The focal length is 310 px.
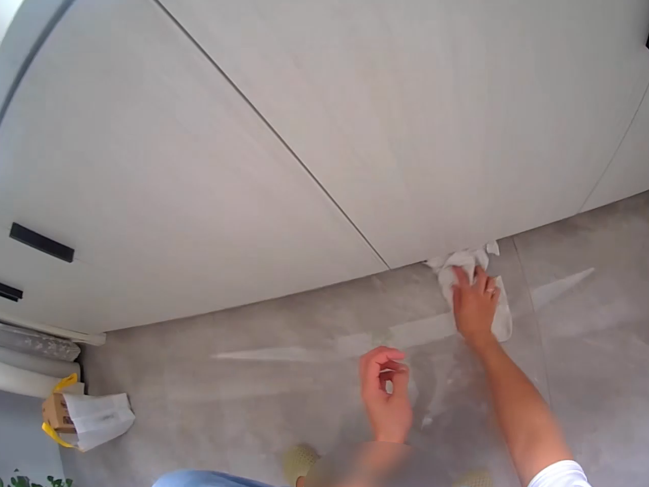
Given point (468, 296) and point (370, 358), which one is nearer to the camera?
point (370, 358)

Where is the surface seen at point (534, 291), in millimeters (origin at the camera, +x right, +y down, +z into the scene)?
(426, 98, 527)

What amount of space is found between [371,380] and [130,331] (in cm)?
98.4

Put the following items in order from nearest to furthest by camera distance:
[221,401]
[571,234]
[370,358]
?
[370,358]
[571,234]
[221,401]

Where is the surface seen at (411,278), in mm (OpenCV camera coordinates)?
(187, 76, 650)

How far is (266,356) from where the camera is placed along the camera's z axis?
2.352ft

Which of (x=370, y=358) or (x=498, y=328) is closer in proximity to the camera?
(x=370, y=358)

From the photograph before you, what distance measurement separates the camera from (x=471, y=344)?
49.0 centimetres

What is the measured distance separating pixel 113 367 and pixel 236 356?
0.68 metres

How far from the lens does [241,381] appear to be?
726mm

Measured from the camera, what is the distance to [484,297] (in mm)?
536

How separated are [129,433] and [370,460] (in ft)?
3.42

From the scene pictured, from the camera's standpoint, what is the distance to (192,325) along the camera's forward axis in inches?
32.61

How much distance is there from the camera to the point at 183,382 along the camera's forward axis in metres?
0.80

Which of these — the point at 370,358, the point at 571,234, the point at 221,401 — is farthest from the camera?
the point at 221,401

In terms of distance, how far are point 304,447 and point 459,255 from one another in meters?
0.54

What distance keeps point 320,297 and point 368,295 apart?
0.372 ft

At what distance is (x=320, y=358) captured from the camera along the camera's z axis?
665 mm

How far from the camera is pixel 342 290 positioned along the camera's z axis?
0.70 metres

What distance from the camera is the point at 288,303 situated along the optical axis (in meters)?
0.73

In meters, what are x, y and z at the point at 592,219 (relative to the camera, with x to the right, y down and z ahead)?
(0.571, -0.053, 0.487)

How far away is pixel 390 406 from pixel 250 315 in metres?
0.50
